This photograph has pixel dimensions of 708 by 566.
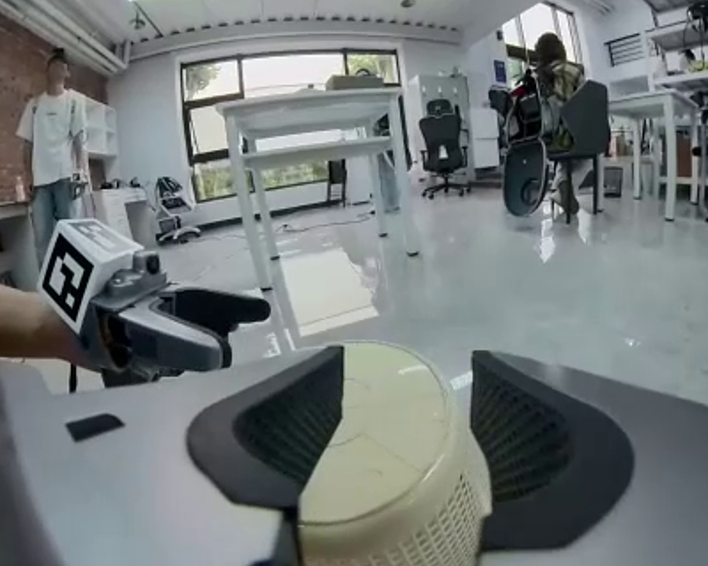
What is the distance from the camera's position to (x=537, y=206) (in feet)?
3.746

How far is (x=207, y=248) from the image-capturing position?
2493 mm

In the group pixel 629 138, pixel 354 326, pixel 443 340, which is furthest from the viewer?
pixel 629 138

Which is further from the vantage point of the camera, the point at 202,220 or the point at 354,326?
the point at 202,220

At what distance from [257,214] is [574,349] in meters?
4.150

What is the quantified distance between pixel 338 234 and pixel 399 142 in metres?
1.061

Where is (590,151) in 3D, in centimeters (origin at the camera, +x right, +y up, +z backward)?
(134.2, 70.3, -102.4)

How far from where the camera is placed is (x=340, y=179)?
3.851 m

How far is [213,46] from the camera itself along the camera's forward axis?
2.904 metres

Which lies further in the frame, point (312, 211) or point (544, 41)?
point (312, 211)

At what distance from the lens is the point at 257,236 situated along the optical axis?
1147 millimetres

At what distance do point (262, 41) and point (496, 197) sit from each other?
162.93 inches

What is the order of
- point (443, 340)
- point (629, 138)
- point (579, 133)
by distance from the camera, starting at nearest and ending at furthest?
point (443, 340) < point (579, 133) < point (629, 138)

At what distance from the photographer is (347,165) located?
12.506 feet

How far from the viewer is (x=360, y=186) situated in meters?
3.948

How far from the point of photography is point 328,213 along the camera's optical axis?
3347 mm

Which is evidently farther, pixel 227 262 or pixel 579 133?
pixel 227 262

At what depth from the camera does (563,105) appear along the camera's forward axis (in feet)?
2.965

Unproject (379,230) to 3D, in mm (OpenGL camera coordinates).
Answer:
(164, 342, -1731)

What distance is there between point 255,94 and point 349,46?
1.766 metres

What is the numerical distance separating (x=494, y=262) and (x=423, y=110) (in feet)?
11.493

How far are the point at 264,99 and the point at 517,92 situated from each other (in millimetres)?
1388

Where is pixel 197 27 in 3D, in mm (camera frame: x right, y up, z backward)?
(-2509, 3455, -2570)
